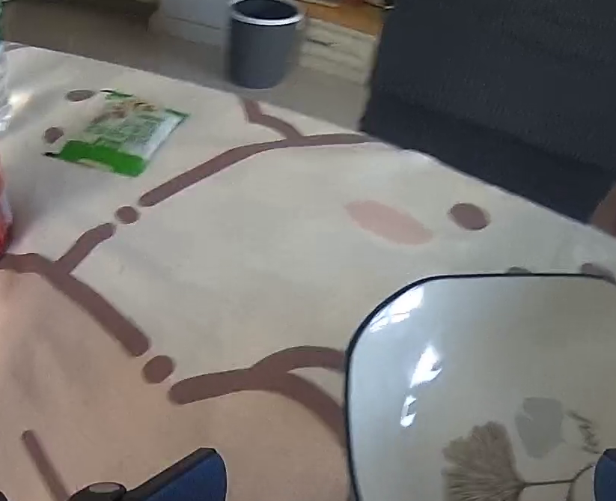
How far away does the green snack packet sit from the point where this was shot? 337 millimetres
